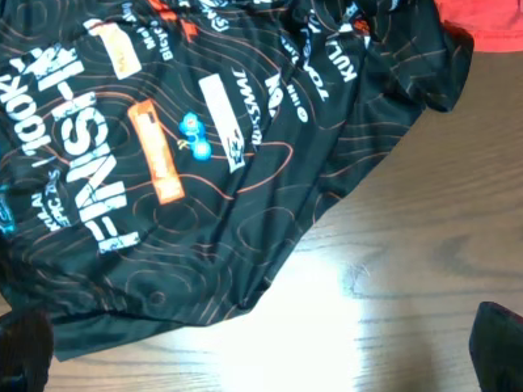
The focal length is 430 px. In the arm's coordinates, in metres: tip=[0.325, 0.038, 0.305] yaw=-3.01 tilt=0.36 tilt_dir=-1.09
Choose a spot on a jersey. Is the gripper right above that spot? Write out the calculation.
Jersey: pixel (156, 96)
Going straight down, the gripper lands at: (304, 188)
Error right in the picture ≈ -0.145 m
Error up in the picture ≈ 0.088 m
Picture right, in the arm's axes = (cos(yaw), sin(yaw)) = (cos(-3.01), sin(-3.01)) = (-0.991, -0.131)
Picture up, in the arm's axes = (-sin(yaw), cos(yaw)) = (0.131, -0.991)
Move = error right × picture right + error up × picture up = -0.145 × (-0.991, -0.131) + 0.088 × (0.131, -0.991) = (0.155, -0.068) m
New position = tip + move = (0.325, 0.038) + (0.155, -0.068) = (0.480, -0.030) m
Length of the move = √(0.155² + (-0.068)²) = 0.169 m
Lined up (within 0.02 m)? 0.169 ≥ 0.02, so no
